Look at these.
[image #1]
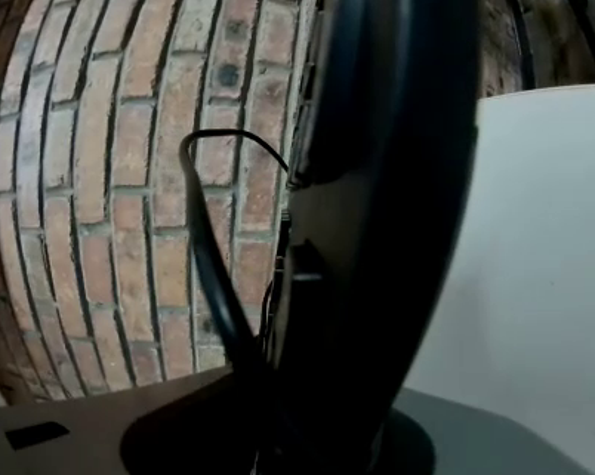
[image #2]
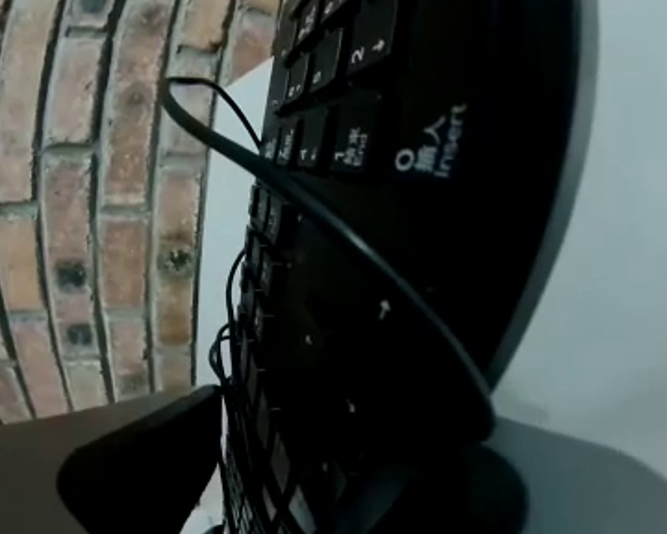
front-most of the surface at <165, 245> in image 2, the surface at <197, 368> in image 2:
the surface at <165, 245> in image 2
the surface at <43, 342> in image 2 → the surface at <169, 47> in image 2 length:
40.7 cm
